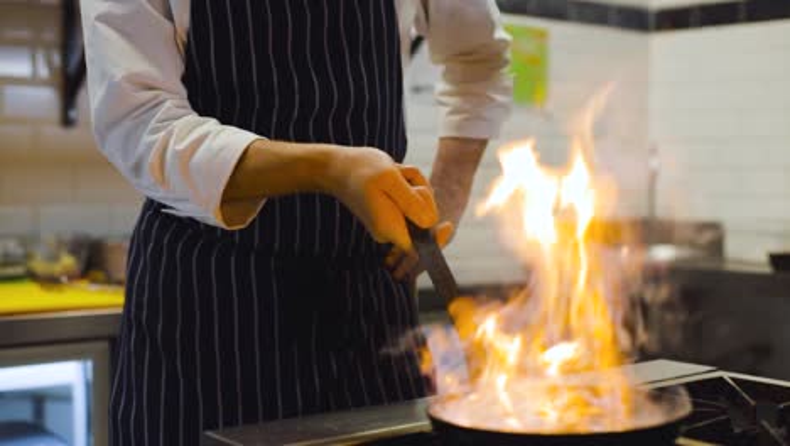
Q: I'm curious how long the pan rim @ [591, 433] is. I need it in meters.
A: 0.28
